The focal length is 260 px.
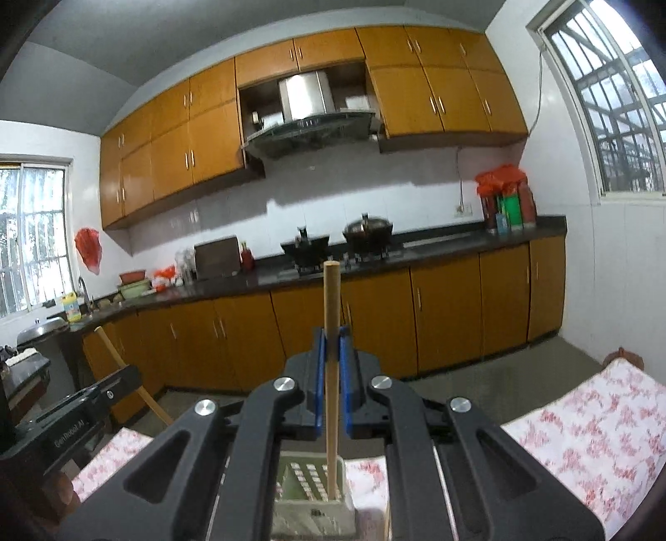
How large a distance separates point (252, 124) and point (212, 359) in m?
1.714

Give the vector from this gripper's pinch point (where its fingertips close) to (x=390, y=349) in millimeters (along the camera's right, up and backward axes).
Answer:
(333, -404, -1250)

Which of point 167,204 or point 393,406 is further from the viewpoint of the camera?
point 167,204

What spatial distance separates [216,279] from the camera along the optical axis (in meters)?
1.828

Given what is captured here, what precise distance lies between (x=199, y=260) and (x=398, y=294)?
62.06 inches

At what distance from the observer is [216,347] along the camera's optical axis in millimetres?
1469

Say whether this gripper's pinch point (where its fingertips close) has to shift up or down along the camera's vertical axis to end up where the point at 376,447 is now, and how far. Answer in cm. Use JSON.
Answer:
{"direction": "down", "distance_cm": 77.3}

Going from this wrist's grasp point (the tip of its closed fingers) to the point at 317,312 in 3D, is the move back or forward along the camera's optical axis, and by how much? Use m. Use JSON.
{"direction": "forward", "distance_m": 1.238}

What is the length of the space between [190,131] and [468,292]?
6.909 ft

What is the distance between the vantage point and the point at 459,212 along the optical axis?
1745 mm

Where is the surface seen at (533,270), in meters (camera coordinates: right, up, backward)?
(1.240, 0.008, -1.209)

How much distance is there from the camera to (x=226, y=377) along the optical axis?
4.963ft

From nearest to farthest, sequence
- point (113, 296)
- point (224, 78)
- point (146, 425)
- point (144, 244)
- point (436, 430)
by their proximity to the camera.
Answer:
point (436, 430) < point (146, 425) < point (224, 78) < point (113, 296) < point (144, 244)

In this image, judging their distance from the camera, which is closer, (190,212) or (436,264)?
(436,264)

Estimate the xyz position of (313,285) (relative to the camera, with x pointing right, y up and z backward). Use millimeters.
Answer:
(-92, -72, -1342)

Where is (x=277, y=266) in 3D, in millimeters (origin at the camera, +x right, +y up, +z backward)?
(-381, 36, -1789)

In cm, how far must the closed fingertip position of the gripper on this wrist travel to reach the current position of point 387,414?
6.4

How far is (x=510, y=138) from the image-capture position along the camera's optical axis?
1.384 meters

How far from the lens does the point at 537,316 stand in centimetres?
126.1

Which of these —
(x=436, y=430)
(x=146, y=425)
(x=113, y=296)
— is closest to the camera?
(x=436, y=430)

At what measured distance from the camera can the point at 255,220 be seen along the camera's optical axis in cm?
189.1

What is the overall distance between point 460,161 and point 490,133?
1.250ft

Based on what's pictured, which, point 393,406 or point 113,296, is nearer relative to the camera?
point 393,406

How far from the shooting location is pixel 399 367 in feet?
4.584

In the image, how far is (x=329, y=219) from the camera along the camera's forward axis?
6.044 ft

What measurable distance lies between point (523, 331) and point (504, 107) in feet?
5.117

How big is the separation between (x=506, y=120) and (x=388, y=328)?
165.7cm
